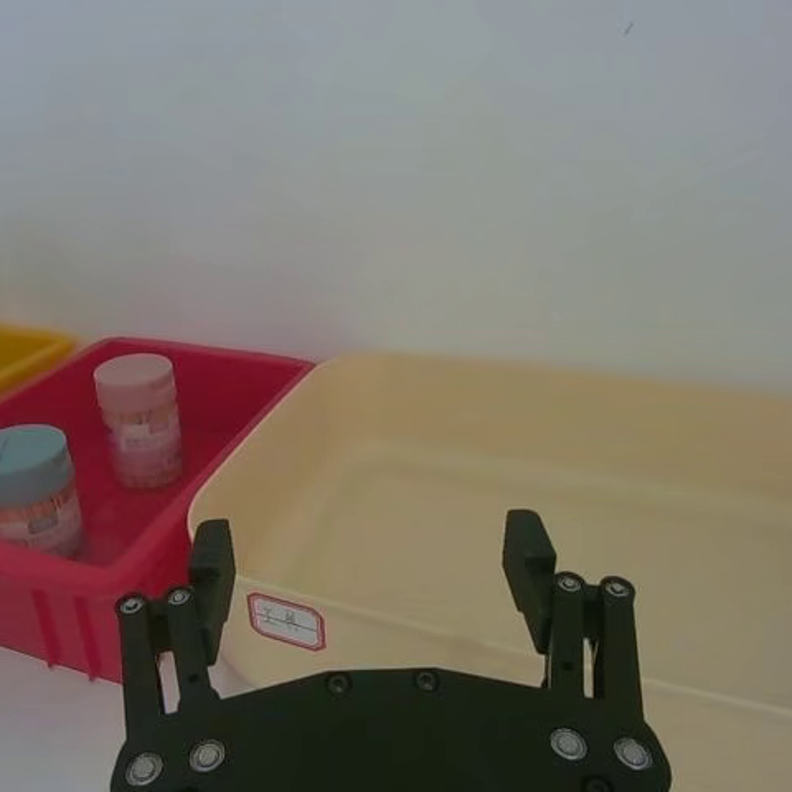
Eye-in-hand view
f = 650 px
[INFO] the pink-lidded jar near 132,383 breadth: 0.043 m
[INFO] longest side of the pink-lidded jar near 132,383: 0.088 m
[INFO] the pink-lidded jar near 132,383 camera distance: 0.402 m
